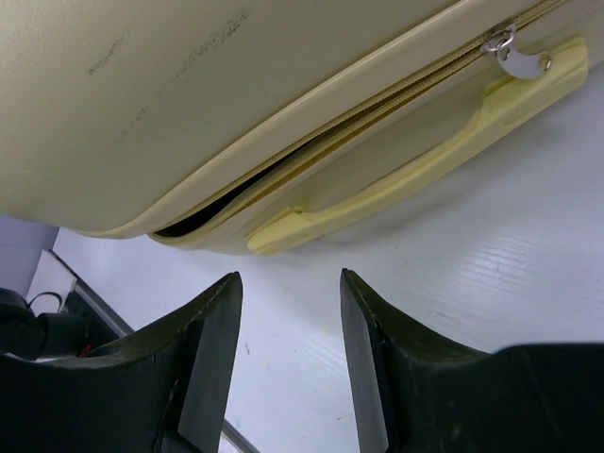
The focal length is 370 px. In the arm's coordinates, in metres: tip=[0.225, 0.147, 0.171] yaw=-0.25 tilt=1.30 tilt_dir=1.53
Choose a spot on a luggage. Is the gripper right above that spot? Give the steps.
Luggage: pixel (233, 126)
Spot straight below the gripper: (426, 314)
Error right in the image ~ -0.008 m
Error up in the image ~ 0.059 m
Image right, in the arm's axes = (cos(yaw), sin(yaw)) = (cos(-0.25), sin(-0.25)) = (0.969, -0.247)
Image up, in the arm's axes = (-sin(yaw), cos(yaw)) = (0.247, 0.969)
Move = error right * image right + error up * image up = -0.008 * (0.969, -0.247) + 0.059 * (0.247, 0.969) = (0.007, 0.059) m
Target = tip + move = (0.225, 0.147) + (0.007, 0.059) = (0.232, 0.206) m
Length of the move = sqrt(0.007**2 + 0.059**2) = 0.059 m
Lined up (within 0.02 m)? 0.059 >= 0.02, so no
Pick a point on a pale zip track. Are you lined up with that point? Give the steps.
Pale zip track: pixel (326, 139)
Spot straight below the gripper: (426, 314)
Error right in the image ~ 0.009 m (measured in the arm's xy plane; from this camera angle, the point appears left of the landing spot)
Error up in the image ~ 0.069 m
Image right, in the arm's axes = (cos(yaw), sin(yaw)) = (cos(-0.25), sin(-0.25)) = (0.969, -0.247)
Image up, in the arm's axes = (-sin(yaw), cos(yaw)) = (0.247, 0.969)
Move = error right * image right + error up * image up = 0.009 * (0.969, -0.247) + 0.069 * (0.247, 0.969) = (0.026, 0.065) m
Target = tip + move = (0.225, 0.147) + (0.026, 0.065) = (0.251, 0.212) m
Length of the move = sqrt(0.026**2 + 0.065**2) = 0.070 m
Lined up (within 0.02 m)? 0.070 >= 0.02, so no
